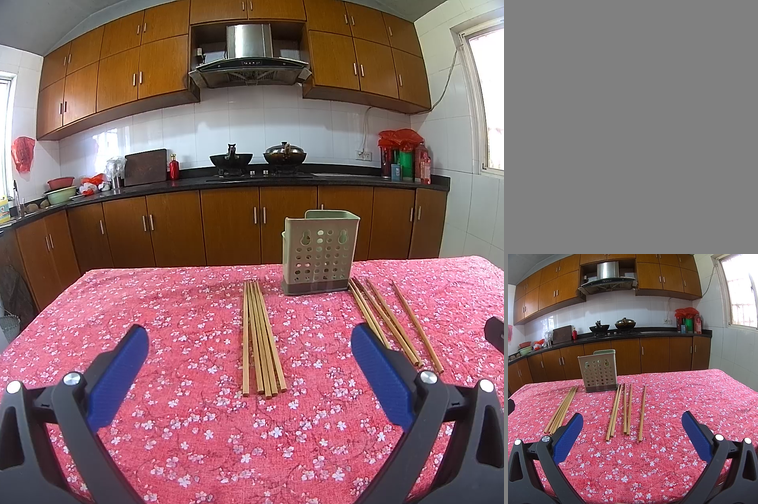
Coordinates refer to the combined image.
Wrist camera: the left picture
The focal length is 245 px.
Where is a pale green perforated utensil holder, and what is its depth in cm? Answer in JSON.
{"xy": [318, 254], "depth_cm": 41.0}
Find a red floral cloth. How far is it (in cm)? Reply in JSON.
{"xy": [193, 437], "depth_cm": 18.3}
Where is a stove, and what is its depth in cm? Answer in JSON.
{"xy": [258, 175], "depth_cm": 159.6}
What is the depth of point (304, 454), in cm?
16.4
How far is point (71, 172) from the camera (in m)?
1.93
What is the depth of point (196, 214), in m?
1.54
